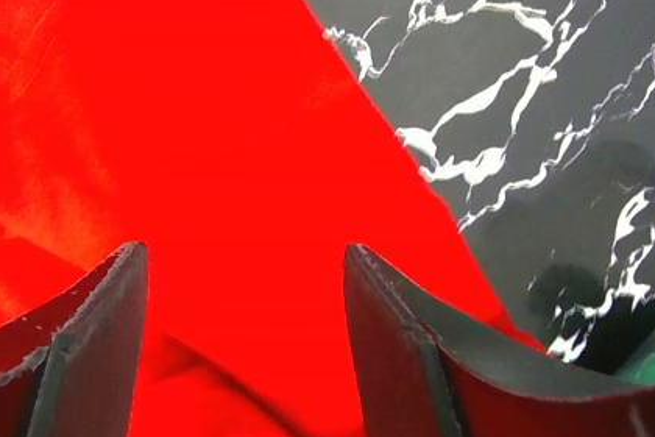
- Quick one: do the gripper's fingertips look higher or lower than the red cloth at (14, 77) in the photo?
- lower
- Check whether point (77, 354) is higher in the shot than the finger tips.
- no
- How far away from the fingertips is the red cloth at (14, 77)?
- 10.1 cm
